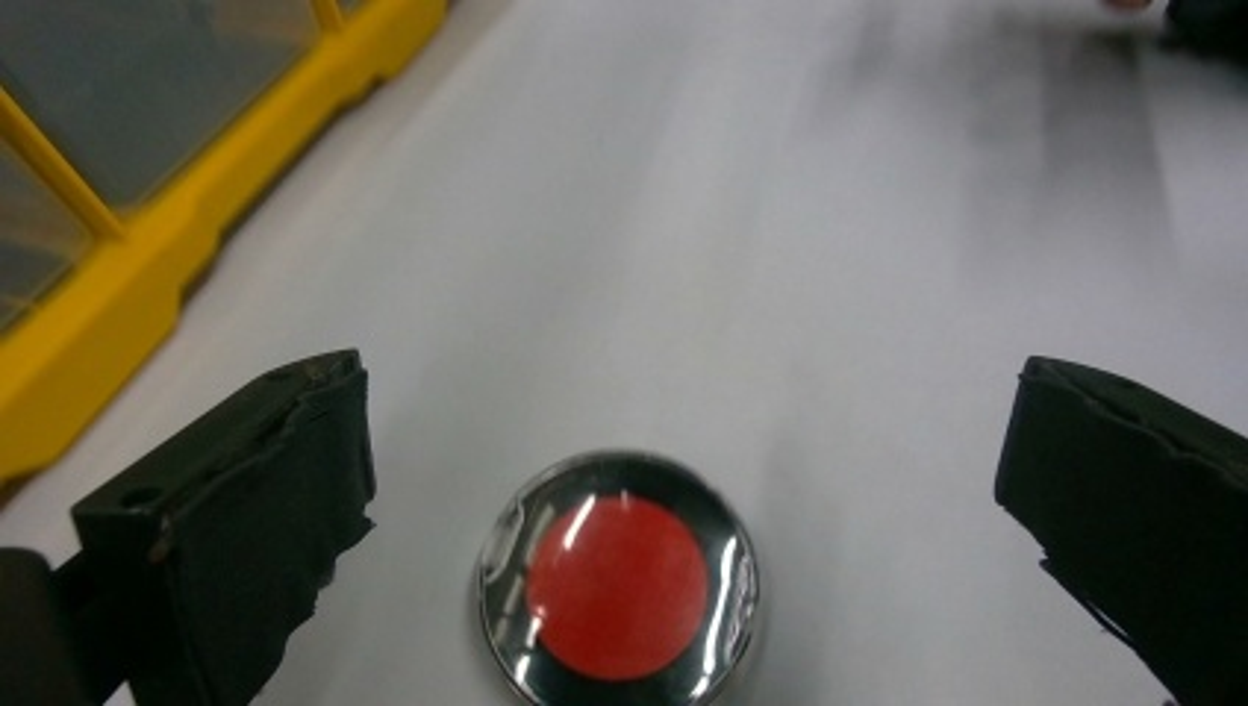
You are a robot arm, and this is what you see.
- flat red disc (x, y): (619, 583)
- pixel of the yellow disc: No yellow disc in this image.
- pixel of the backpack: Not in the image.
